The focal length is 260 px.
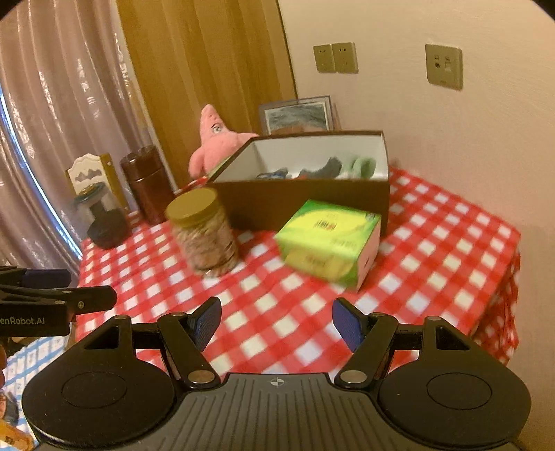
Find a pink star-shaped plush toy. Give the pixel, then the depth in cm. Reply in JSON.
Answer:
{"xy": [215, 139], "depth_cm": 66.6}

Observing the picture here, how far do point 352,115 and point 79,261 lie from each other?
1839mm

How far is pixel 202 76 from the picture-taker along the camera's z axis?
2.119ft

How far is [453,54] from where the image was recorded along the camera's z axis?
0.32 meters

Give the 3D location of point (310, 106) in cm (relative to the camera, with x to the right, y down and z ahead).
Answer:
(10.1, -40.1, 70.0)

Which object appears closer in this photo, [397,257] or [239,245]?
[397,257]

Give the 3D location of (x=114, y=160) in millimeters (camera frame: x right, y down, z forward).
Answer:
(-983, -484, 1308)

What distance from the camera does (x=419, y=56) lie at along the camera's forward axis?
387 millimetres

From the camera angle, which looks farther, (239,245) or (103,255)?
(103,255)

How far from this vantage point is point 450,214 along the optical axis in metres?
0.45

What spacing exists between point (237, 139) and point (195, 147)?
17.1 centimetres

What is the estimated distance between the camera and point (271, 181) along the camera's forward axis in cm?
43.9

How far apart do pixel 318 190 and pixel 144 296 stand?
38.2cm

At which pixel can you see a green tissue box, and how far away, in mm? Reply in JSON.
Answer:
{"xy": [330, 239], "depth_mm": 349}

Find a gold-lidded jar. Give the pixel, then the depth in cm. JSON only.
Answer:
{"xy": [203, 231], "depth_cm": 40.7}

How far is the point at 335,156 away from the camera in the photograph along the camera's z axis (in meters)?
0.61

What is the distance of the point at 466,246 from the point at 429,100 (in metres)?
0.32

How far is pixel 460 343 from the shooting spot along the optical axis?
64mm

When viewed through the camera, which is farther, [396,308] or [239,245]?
[239,245]

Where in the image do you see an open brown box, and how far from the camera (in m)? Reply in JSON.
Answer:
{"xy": [289, 194], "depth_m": 0.445}

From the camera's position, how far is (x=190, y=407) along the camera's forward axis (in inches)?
1.78
